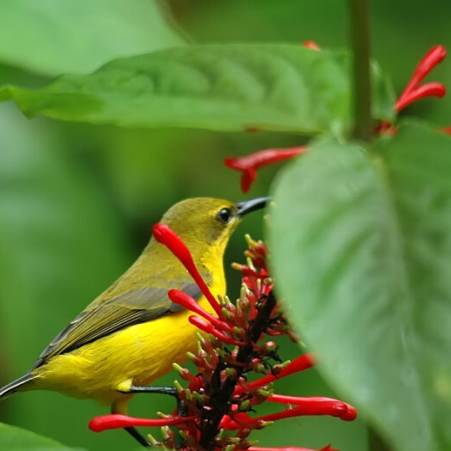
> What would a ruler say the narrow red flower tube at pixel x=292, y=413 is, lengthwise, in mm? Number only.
32
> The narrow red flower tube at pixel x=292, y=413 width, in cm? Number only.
0.5
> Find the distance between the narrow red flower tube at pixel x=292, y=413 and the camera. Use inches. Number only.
16.3
